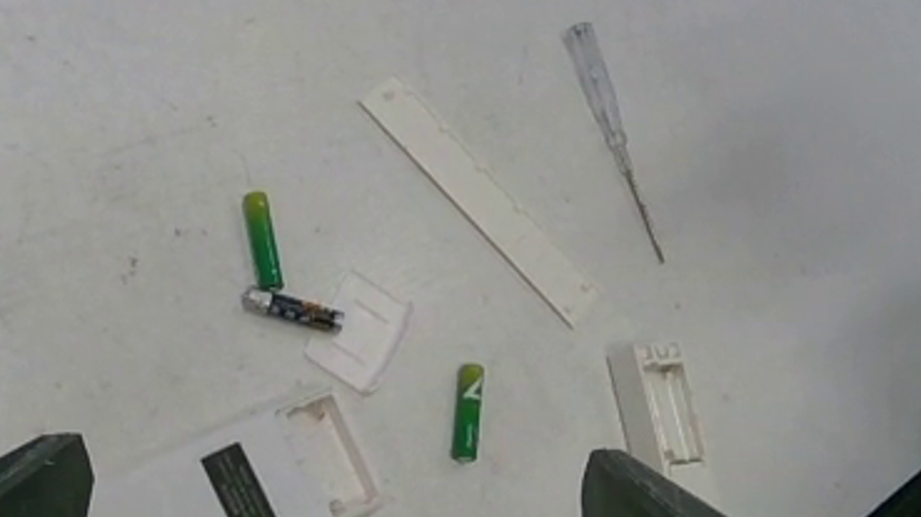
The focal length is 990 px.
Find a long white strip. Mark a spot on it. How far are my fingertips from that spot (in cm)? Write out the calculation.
Where the fingertips would meet: pixel (331, 466), depth: about 14.9 cm
Long white strip: pixel (395, 106), depth: about 47.2 cm
Ahead = object depth - fingertip depth = 47.2 - 14.9 = 32.3 cm
Right of the fingertips: about 2.0 cm
Down from the fingertips: about -13.6 cm
Total distance = sqrt(ahead^2 + right^2 + down^2) = sqrt(32.3^2 + 2.0^2 + (-13.6)^2) = 35.1 cm
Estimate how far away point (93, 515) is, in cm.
34.4
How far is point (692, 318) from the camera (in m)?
0.511
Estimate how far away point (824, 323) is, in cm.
55.2
